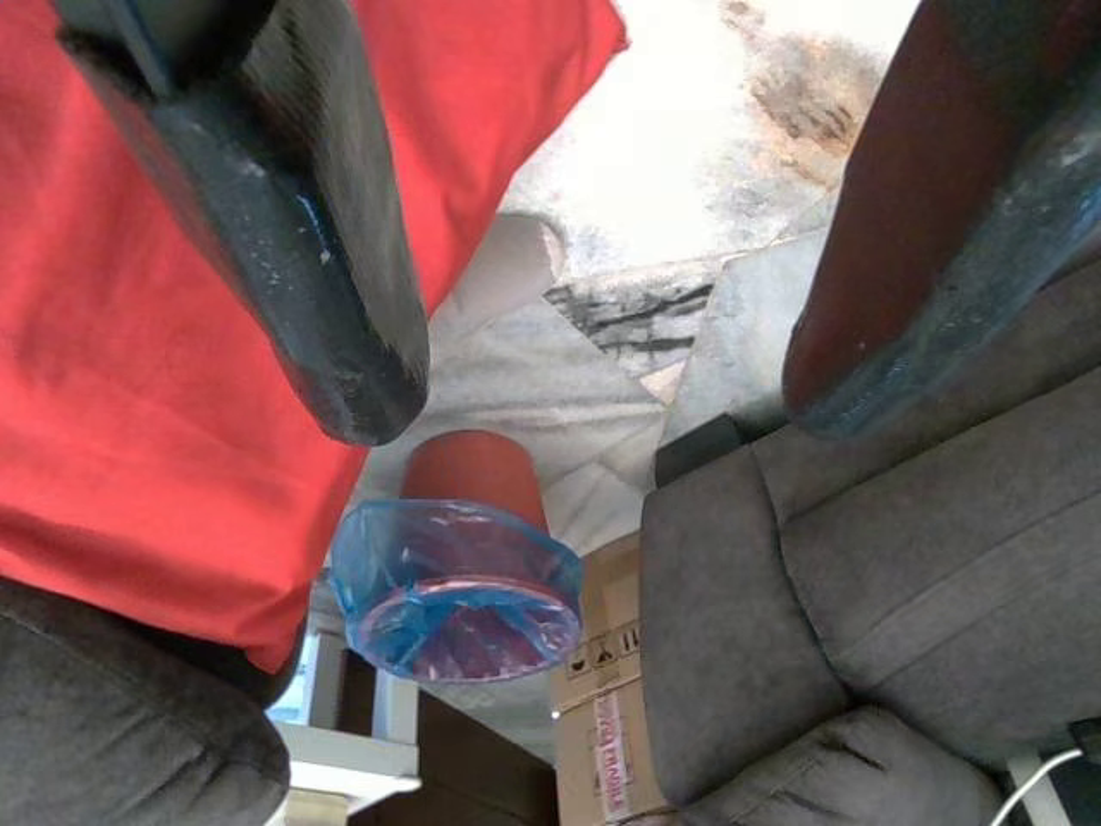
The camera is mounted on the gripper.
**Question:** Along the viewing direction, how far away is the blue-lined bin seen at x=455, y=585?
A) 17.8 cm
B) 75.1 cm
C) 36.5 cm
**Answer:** B

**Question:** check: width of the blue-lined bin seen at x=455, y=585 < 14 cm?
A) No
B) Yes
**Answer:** A

